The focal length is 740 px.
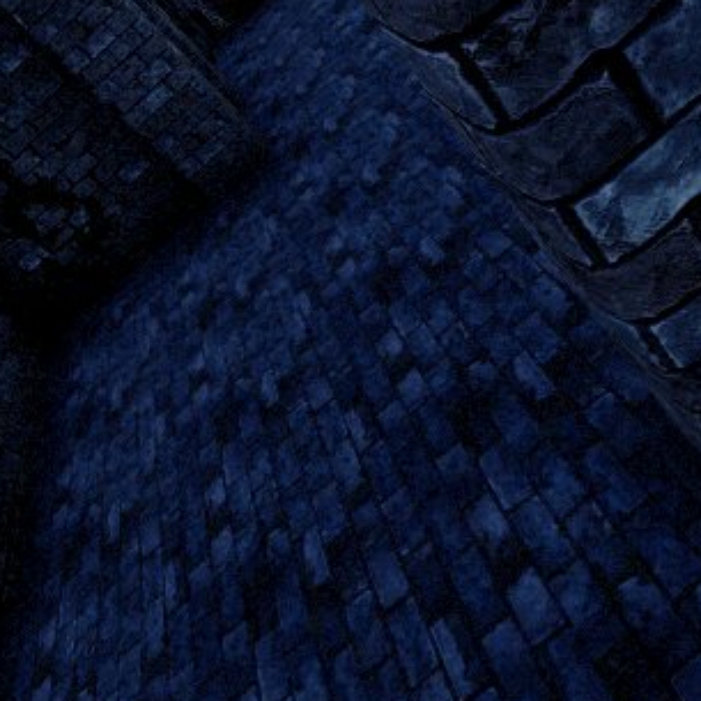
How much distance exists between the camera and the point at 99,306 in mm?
8411

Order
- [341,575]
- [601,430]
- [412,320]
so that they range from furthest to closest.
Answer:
[412,320] → [341,575] → [601,430]

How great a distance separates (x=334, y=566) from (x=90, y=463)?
123 inches

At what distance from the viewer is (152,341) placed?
23.0 feet

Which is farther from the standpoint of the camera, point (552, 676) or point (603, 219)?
point (552, 676)

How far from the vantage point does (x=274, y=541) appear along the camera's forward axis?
14.4ft

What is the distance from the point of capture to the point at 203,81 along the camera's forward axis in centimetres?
751

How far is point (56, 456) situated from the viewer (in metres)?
6.85

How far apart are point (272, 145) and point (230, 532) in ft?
15.7

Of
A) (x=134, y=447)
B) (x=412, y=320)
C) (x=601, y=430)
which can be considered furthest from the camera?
(x=134, y=447)

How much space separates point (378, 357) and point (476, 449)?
1136 mm

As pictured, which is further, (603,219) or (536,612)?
(536,612)

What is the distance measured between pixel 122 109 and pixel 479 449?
535 centimetres

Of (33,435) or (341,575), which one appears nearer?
(341,575)

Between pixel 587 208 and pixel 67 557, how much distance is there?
5.29 m

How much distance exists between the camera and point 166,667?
4.39 meters

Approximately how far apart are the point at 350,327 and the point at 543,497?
6.85 feet

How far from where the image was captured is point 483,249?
4660mm

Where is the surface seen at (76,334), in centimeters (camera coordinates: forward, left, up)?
(834, 299, 24)

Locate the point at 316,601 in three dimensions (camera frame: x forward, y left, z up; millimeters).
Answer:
(3945, 159, -1233)

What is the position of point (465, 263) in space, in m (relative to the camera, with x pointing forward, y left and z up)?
(4.70, -0.76, 0.59)

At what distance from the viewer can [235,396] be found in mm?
5540

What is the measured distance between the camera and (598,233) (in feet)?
4.73
